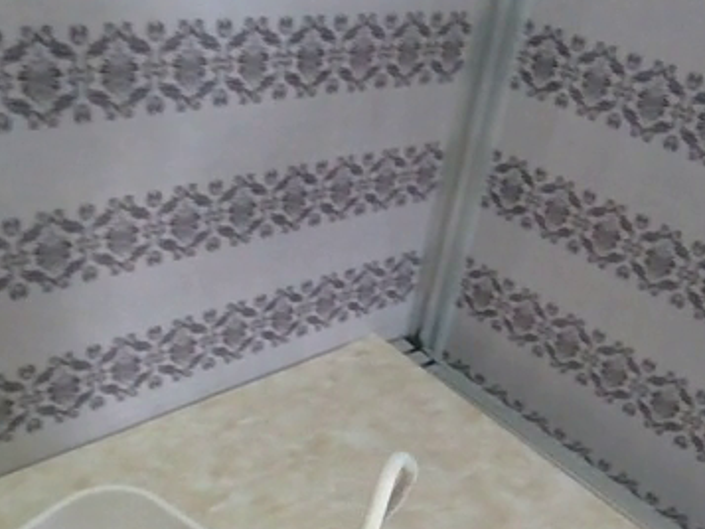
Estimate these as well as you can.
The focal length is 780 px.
- Give the depth of the point at 549,34 relative to the camera. Tell me briefly.
- Estimated at 774 millimeters.
- So which is further, the point at 625,34 or the point at 391,239? Tell me briefly.
- That would be the point at 391,239.
- Estimate the true distance between the point at 626,409 and the point at 625,34. Tell me briefly.
- approx 367 millimeters
- Is the point at 160,115 nearer to the point the photo was taken from than the point at 626,409? Write 1 for yes and 0 for no.
- 1
- I'm wondering how far the point at 160,115 is from the point at 625,478. Tell me briefly.
- Estimated: 596 millimeters.
- Estimate depth: the point at 372,415. Tell me briefly.
- Looks like 799 millimeters.
- distance from camera to the point at 625,478? Tell me briefly.
- The point at 625,478 sits about 819 millimeters away.
